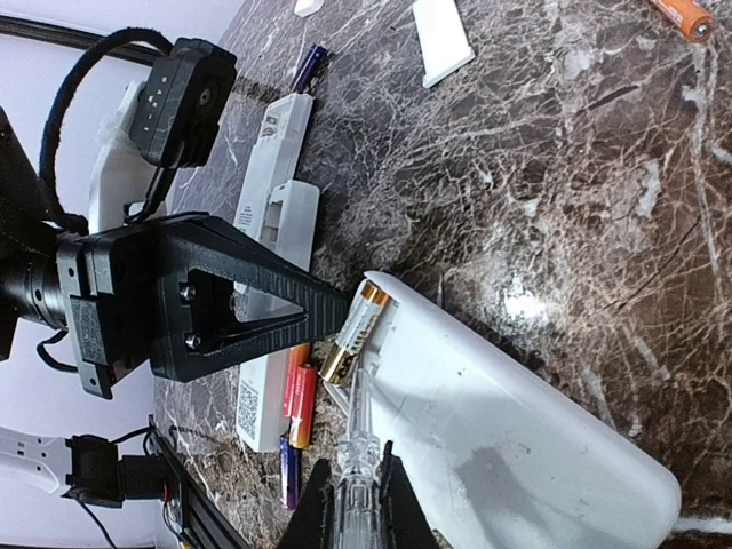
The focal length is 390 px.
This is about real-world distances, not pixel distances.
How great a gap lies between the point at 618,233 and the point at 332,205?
14.3cm

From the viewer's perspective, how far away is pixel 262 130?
0.27m

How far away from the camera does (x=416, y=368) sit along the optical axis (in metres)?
0.12

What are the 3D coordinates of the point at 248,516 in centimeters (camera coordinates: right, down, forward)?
(-7.7, 17.3, 23.8)

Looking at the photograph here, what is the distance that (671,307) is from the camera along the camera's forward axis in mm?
73

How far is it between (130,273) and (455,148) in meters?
0.13

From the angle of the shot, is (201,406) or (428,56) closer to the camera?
(428,56)

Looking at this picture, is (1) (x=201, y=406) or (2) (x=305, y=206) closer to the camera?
(2) (x=305, y=206)

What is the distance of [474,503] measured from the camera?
0.09 m

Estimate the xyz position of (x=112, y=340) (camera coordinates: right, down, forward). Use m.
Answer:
(-0.090, 0.024, 0.125)

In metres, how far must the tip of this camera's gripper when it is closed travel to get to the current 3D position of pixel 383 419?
0.04

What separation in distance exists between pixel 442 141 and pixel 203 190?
1.263 feet

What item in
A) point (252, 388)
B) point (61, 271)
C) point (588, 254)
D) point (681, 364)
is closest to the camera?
point (681, 364)

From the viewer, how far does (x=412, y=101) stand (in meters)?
0.16

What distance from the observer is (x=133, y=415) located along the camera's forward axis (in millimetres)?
608

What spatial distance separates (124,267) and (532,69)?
0.519ft

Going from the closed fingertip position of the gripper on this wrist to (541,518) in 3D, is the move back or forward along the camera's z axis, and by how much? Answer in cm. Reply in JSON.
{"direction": "back", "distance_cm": 1.7}

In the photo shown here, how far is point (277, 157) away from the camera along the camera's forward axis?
23.2cm

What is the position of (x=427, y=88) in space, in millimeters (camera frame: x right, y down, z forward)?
(31, -81, 154)

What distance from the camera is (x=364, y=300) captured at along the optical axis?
0.466 ft

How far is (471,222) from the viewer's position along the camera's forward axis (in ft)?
0.42

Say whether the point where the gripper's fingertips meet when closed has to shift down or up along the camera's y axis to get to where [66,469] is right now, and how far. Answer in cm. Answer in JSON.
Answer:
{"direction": "down", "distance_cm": 17.0}

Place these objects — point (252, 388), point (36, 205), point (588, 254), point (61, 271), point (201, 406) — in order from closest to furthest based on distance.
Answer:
1. point (588, 254)
2. point (61, 271)
3. point (36, 205)
4. point (252, 388)
5. point (201, 406)

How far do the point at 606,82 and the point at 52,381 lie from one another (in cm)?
78.0

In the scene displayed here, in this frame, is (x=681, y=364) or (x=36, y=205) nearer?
(x=681, y=364)

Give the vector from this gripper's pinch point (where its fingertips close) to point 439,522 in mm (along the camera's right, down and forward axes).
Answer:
(25, 23, 8)

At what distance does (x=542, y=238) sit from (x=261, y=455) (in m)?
0.21
